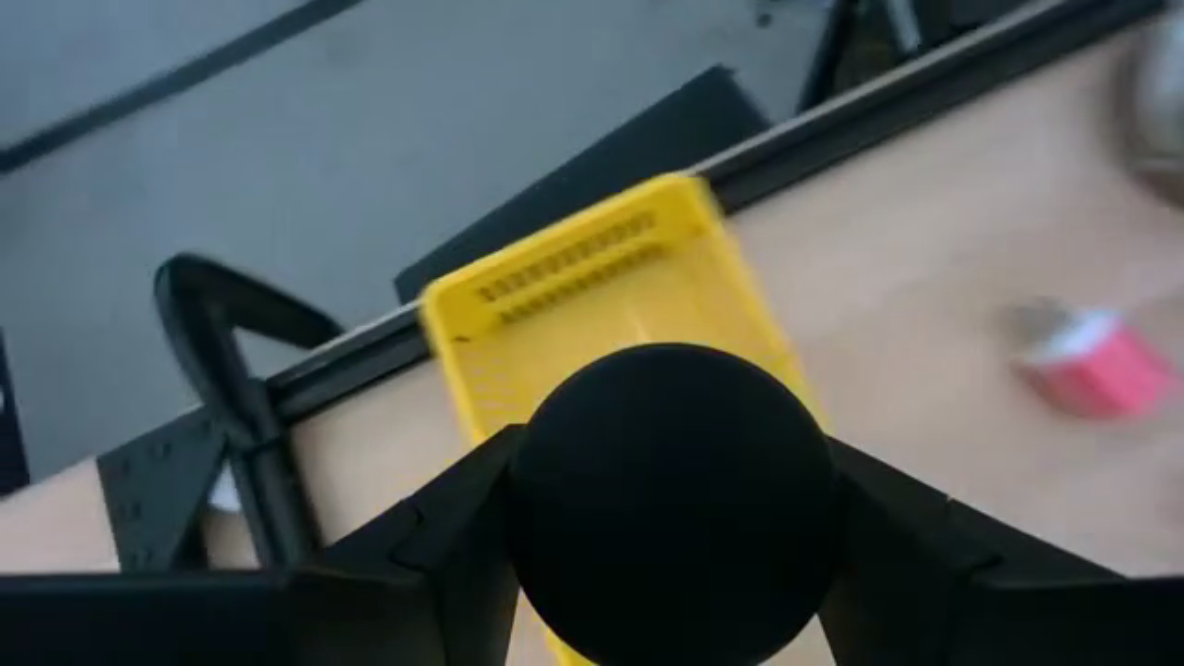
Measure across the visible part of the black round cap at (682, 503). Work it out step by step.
Physical span: about 4.5 cm
Edges: (511, 506), (834, 502)
Apparent span = sqrt((834 - 511)^2 + (506 - 502)^2) = 323 px
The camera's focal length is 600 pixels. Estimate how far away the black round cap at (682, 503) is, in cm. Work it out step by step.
Depth = focal length * physical span / apparent span = 600 * 4.5 / 323 = 8.4 cm
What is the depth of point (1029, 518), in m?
0.24
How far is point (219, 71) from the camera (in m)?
1.34
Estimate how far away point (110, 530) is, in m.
0.27
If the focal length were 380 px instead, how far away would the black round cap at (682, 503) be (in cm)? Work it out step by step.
Depth = focal length * physical span / apparent span = 380 * 4.5 / 323 = 5.3 cm
